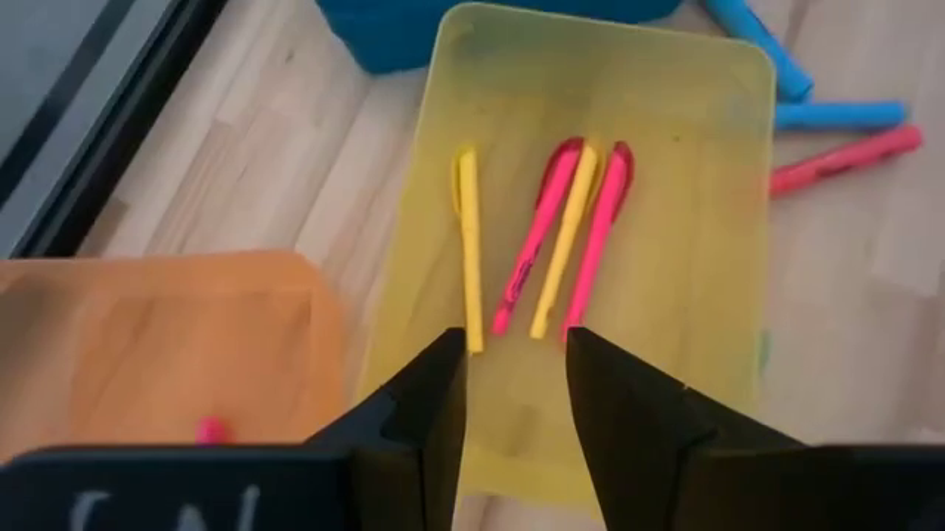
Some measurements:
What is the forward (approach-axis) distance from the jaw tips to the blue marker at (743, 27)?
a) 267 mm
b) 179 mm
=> a) 267 mm
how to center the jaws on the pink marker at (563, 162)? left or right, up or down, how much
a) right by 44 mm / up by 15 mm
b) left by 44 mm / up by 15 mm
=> a) right by 44 mm / up by 15 mm
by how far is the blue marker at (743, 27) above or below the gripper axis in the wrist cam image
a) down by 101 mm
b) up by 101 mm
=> b) up by 101 mm
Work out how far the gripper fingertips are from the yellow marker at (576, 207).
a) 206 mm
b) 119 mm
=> a) 206 mm
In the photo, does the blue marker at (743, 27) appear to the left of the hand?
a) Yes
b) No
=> b) No
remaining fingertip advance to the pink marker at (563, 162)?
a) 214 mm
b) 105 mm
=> a) 214 mm
